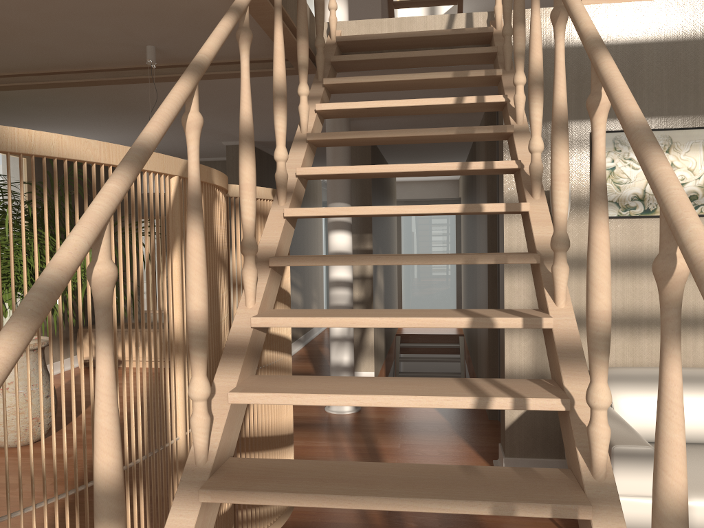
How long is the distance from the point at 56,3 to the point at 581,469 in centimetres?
279

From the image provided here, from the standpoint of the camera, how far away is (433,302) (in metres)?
10.5

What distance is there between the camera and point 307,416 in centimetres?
490

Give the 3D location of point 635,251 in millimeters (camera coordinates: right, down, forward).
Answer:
(1594, -72, 3428)

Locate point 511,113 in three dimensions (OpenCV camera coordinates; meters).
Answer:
(0.69, -0.65, 2.65)

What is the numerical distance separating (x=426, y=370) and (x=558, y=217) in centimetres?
952

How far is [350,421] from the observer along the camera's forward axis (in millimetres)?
4747

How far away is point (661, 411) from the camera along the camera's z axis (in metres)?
0.93

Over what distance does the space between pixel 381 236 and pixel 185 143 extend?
2314 millimetres

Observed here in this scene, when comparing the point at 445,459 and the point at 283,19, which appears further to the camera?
the point at 445,459

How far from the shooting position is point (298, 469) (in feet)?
4.92

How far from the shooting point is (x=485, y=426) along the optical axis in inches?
179

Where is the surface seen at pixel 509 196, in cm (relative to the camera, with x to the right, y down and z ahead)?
(90, -39, 351)

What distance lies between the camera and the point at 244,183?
73.0 inches

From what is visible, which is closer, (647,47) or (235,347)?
(235,347)

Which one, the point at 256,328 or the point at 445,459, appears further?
the point at 445,459

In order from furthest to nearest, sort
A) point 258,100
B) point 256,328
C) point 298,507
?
point 258,100 → point 298,507 → point 256,328

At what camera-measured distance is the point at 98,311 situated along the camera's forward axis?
1046 millimetres

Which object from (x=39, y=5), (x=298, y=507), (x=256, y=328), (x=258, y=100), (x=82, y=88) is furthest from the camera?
(x=258, y=100)

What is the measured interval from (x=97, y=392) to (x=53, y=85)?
3372 millimetres

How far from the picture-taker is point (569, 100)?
3.44m

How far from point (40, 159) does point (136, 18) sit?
4.25 meters

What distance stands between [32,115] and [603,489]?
4.75 meters
